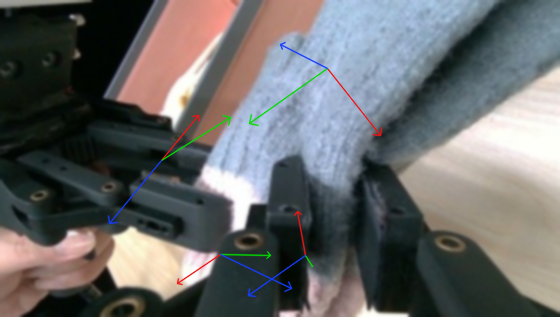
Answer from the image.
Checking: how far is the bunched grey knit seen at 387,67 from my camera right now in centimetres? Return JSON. {"value_cm": 8.8}
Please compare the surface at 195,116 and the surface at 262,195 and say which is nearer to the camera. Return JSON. {"value": "surface at 262,195"}
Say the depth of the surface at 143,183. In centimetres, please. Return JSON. {"value_cm": 14.4}
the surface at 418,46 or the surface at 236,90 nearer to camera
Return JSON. {"value": "surface at 418,46"}
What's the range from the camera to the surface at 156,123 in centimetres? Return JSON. {"value_cm": 19.1}
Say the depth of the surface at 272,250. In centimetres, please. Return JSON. {"value_cm": 6.6}
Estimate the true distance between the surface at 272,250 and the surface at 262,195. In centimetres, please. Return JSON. {"value_cm": 6.8}
